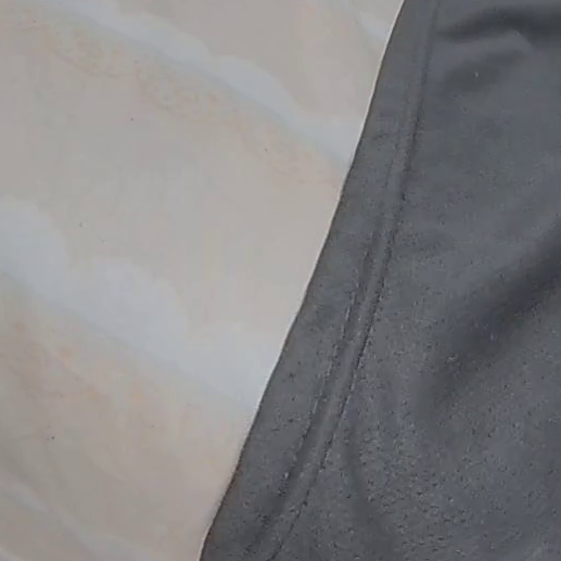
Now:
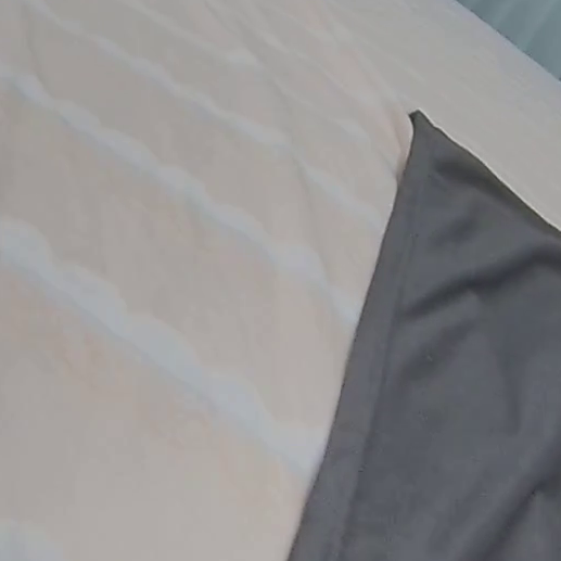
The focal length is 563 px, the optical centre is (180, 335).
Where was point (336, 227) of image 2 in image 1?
out of view
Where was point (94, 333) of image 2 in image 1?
[85, 28]
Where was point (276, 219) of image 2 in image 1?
out of view
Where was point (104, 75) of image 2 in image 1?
out of view
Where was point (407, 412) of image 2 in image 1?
[455, 115]
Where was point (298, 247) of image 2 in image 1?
out of view
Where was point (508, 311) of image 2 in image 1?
[558, 53]
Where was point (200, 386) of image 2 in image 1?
[209, 71]
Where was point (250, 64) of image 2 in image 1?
out of view
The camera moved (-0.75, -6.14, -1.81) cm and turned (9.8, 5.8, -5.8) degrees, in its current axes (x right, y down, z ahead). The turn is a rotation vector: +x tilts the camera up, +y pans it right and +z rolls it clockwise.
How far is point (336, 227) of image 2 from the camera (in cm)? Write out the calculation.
In image 1: out of view, so can't triangulate
Depth ≈ 25.7 cm
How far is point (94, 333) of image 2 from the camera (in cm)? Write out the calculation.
In image 1: (85, 28)
Lens distortion: too large to triangulate
Depth ≈ 16.9 cm
